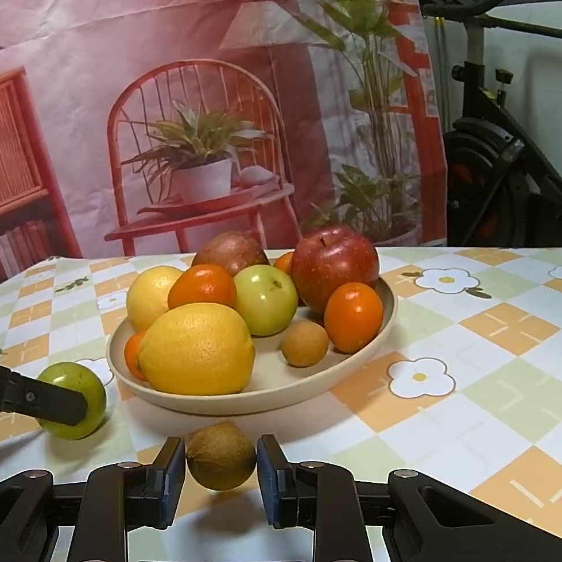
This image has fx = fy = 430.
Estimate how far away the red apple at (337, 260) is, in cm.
28.2
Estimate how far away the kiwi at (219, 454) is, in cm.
14.8
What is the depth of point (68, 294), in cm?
50.1
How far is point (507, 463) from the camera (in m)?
0.154
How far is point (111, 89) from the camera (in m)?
0.780
